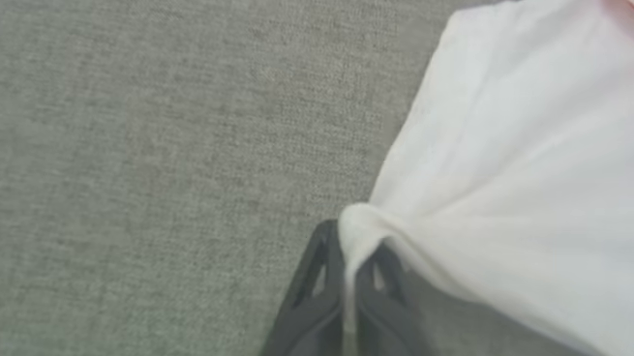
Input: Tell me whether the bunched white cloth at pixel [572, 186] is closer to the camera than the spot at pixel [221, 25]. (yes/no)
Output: yes
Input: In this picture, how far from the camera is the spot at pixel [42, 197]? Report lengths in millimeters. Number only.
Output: 128
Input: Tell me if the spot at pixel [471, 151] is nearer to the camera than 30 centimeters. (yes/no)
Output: yes
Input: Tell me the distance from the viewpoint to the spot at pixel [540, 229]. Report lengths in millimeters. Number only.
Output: 129
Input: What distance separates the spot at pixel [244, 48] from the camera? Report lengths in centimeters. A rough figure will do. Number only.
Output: 15
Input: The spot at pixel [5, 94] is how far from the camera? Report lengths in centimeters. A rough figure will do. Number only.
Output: 14
